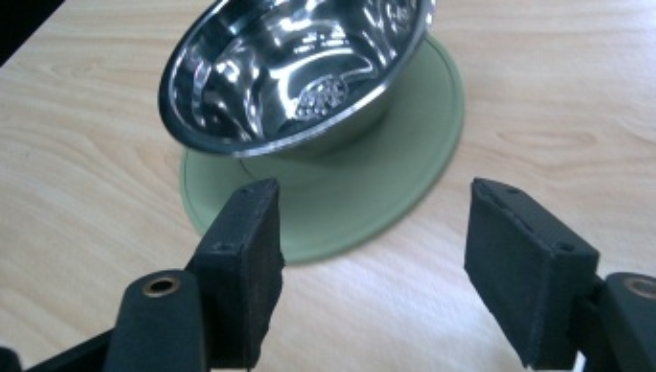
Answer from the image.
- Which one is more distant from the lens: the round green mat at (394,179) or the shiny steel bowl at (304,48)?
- the shiny steel bowl
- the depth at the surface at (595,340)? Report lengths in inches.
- about 2.6in
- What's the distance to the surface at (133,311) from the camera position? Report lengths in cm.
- about 6.3cm
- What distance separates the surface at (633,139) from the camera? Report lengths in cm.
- about 15.6cm
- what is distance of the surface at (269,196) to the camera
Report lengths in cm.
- about 9.4cm
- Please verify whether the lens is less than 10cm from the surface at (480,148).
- nope
